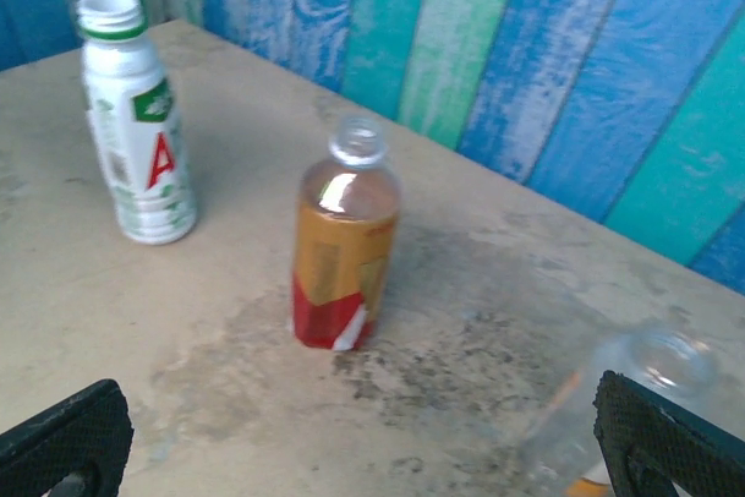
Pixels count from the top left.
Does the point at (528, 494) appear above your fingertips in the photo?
no

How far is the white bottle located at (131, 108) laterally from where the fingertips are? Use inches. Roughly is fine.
6 in left

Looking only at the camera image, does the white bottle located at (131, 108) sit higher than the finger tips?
yes

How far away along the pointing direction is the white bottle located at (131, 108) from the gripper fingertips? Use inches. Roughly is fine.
11 in

